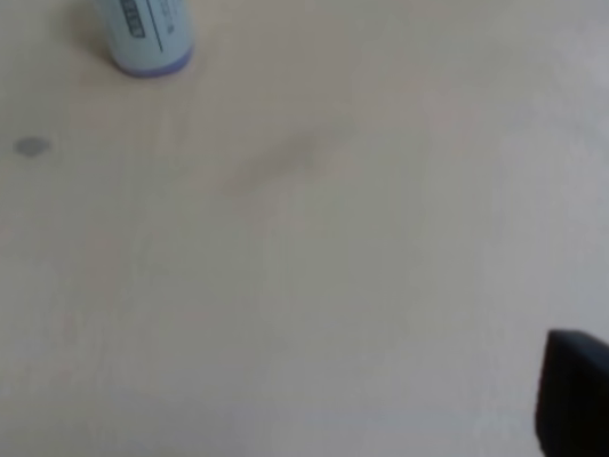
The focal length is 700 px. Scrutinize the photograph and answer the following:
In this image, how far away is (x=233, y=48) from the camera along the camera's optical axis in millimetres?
557

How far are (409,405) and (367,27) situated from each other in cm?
31.5

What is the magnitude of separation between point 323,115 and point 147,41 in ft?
0.46

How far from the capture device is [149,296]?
427 mm

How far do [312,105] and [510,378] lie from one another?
0.24 m

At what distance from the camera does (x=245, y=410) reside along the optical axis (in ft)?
1.25

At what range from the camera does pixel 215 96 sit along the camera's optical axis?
52.7 centimetres

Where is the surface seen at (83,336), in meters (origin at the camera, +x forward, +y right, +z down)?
(0.414, -0.129, 0.063)

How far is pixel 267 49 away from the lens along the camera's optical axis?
55.4cm

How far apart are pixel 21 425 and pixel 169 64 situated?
11.11 inches

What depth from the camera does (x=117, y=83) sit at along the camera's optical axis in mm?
540

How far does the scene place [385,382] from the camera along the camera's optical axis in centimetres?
38.6

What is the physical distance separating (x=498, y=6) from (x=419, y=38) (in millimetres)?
74

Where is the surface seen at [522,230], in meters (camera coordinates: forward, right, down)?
(0.440, 0.137, 0.001)

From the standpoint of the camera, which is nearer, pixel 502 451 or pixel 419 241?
pixel 502 451

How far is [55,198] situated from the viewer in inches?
18.76

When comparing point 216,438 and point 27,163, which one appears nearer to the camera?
point 216,438

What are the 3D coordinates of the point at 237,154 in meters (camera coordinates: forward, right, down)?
(0.491, -0.047, -0.052)

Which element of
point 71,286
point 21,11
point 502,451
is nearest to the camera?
point 502,451

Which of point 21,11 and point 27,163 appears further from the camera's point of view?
point 21,11

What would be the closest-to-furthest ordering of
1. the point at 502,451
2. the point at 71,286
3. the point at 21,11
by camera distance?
1. the point at 502,451
2. the point at 71,286
3. the point at 21,11

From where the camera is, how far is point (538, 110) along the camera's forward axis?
49.9cm

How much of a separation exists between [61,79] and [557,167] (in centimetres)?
37.1
